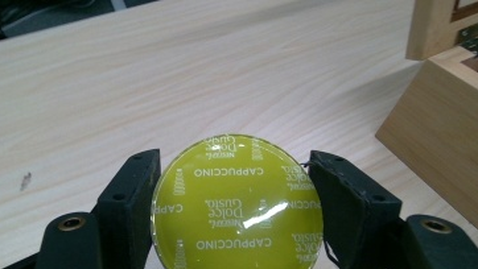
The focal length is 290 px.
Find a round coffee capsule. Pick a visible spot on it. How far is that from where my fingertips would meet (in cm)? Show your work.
Where the fingertips would meet: pixel (237, 174), depth ≈ 11.2 cm
Round coffee capsule: pixel (237, 211), depth ≈ 7.6 cm
Ahead = object depth - fingertip depth = 7.6 - 11.2 = -3.6 cm
Right of the fingertips ≈ -0.3 cm
Down from the fingertips ≈ 0.8 cm
Straight-line distance = √(ahead² + right² + down²) = √((-3.6)² + (-0.3)² + 0.8²) = 3.7 cm
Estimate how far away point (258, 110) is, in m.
0.252
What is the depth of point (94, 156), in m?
0.225
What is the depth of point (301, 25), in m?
0.338
